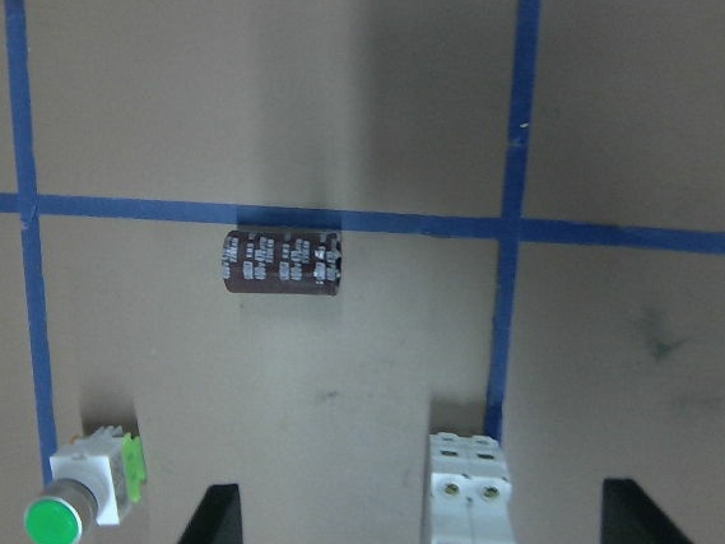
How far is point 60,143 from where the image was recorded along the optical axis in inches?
11.40

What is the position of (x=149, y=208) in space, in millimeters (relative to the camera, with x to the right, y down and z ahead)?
(-105, -31, 292)

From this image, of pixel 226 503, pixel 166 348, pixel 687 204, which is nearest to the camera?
pixel 226 503

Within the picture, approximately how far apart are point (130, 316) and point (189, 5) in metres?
0.15

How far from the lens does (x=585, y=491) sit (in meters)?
0.30

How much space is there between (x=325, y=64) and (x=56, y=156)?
139mm

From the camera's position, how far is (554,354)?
11.49 inches

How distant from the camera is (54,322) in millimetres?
307

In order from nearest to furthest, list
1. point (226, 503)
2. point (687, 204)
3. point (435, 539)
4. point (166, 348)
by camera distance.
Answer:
point (226, 503)
point (435, 539)
point (687, 204)
point (166, 348)

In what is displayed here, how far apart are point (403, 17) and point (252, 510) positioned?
0.860ft

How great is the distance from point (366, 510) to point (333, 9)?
0.25 m

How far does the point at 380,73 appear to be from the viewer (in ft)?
0.90

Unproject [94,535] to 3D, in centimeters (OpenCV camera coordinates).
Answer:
(-15.0, 14.8, 32.9)

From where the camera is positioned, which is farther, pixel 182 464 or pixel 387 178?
pixel 182 464

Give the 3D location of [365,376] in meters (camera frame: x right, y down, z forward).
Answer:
(0.001, 0.054, 0.301)

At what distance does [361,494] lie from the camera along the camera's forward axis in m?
0.31

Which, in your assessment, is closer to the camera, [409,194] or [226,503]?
[226,503]

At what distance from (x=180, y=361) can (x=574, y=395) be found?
0.663ft

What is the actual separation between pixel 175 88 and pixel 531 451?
0.829 feet

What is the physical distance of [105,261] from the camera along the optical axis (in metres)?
0.30

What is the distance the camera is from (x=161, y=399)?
311mm

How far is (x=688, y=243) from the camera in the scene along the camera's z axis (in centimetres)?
27.7
